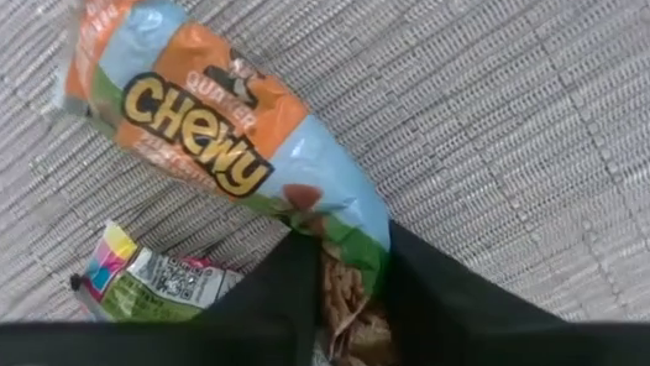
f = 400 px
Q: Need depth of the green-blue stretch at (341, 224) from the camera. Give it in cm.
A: 8.0 centimetres
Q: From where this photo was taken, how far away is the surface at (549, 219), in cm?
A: 10.4 centimetres
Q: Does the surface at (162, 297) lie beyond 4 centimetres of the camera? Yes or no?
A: yes
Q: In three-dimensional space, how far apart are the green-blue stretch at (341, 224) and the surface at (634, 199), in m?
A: 0.078 metres
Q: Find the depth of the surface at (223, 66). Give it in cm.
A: 7.3 centimetres
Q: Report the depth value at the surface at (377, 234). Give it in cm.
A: 8.2 centimetres
